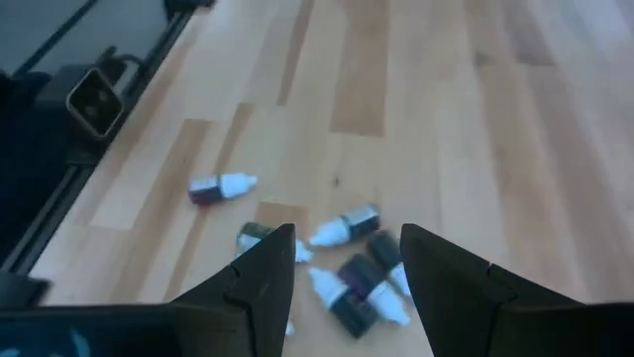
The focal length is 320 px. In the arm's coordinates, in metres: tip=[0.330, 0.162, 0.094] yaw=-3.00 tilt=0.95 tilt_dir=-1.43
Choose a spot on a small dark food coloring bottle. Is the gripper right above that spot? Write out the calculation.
Small dark food coloring bottle: pixel (355, 313)
Going straight down, the gripper lands at: (337, 302)
Offset right in the image ≈ 0.009 m
Offset up in the image ≈ -0.006 m
Image right, in the arm's axes = (cos(yaw), sin(yaw)) = (cos(-3.00), sin(-3.00)) = (-0.990, -0.141)
Image up, in the arm's axes = (-sin(yaw), cos(yaw)) = (0.141, -0.990)
Move = offset right · image right + offset up · image up = 0.009 · (-0.990, -0.141) + (-0.006) · (0.141, -0.990) = (-0.010, 0.005) m
New position = tip + move = (0.330, 0.162) + (-0.010, 0.005) = (0.320, 0.167) m
Length of the move = √((-0.010)² + 0.005²) = 0.011 m
Lined up (within 0.02 m)? 0.011 < 0.02, so yes
